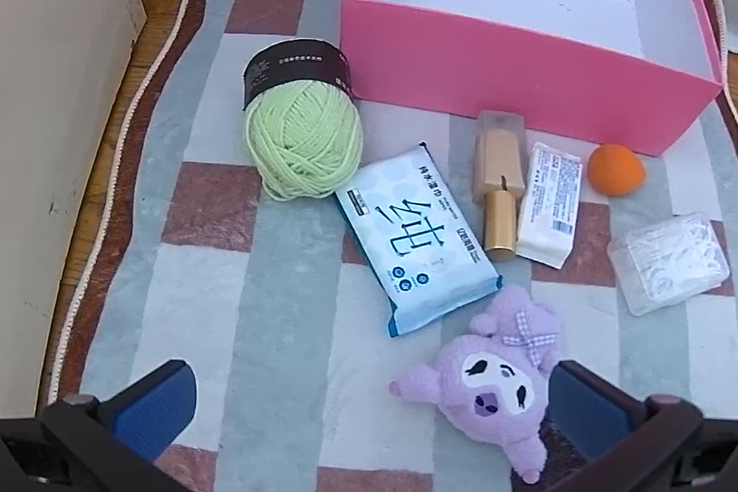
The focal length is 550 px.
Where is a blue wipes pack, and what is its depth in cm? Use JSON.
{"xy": [415, 235], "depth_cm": 36.4}
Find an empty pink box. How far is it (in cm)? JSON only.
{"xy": [518, 74], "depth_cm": 36.9}
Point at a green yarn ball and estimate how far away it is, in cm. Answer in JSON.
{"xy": [302, 137], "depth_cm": 33.5}
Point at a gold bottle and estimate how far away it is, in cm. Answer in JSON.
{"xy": [499, 180], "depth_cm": 37.1}
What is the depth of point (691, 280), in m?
0.352
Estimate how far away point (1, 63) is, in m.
0.256
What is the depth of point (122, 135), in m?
0.409
